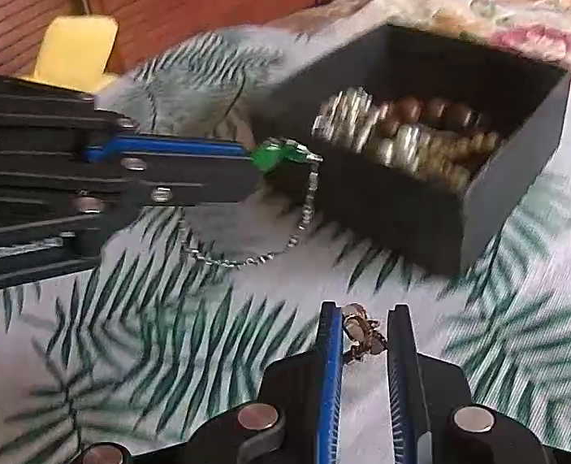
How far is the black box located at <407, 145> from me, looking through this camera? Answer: 0.233 m
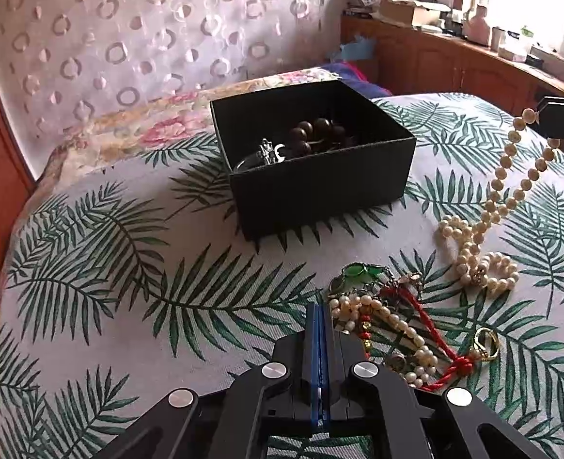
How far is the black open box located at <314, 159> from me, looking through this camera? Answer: 0.169 m
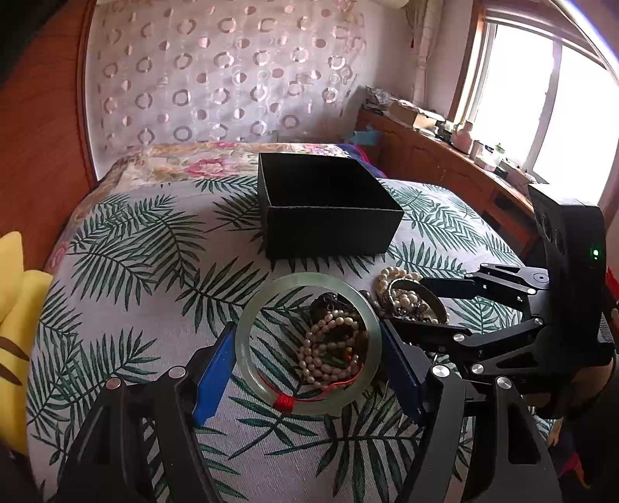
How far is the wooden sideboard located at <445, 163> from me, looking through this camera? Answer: 1.248 m
